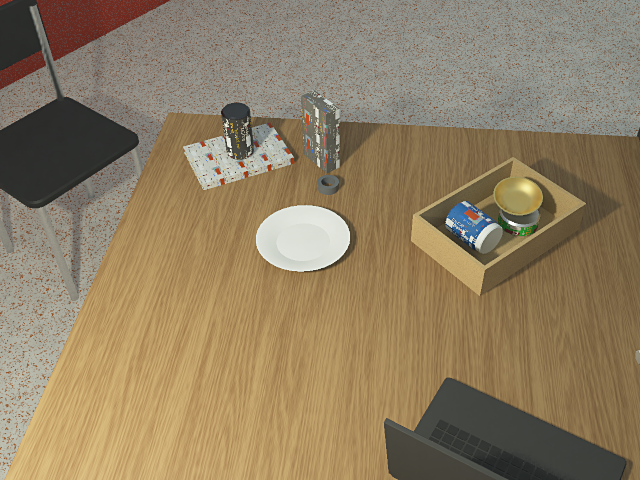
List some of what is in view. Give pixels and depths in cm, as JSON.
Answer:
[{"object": "can", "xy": [519, 223], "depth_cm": 158.4}]

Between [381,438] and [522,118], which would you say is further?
[522,118]

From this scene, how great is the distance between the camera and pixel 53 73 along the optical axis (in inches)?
102.56

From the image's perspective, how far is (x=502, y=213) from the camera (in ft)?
5.27

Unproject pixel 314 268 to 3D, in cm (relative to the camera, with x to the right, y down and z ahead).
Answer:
(-1.1, 5.8, 153.3)

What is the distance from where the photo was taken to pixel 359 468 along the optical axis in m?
1.24

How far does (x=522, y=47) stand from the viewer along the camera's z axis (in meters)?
3.74

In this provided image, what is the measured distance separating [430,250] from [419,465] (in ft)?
1.81

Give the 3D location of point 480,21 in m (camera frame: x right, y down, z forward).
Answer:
(0.831, -1.132, 3.930)

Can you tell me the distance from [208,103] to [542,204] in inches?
83.57

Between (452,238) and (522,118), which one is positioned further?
(522,118)

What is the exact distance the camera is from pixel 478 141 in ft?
6.06

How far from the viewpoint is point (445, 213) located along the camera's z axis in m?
1.62

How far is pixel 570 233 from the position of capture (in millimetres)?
1605

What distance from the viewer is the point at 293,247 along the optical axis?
159.7 centimetres

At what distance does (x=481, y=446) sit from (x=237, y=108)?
919 mm

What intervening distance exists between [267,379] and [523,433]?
45.1 cm

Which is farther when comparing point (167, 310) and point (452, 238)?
point (452, 238)
